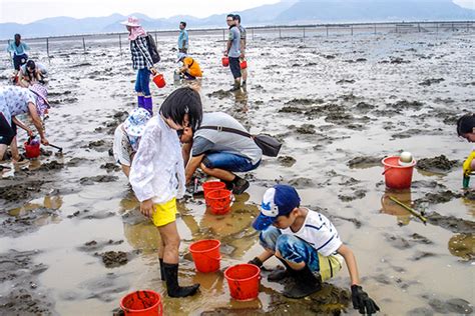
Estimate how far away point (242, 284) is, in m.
3.709
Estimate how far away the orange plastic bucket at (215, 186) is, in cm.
572.3
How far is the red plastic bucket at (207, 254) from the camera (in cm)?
416.4
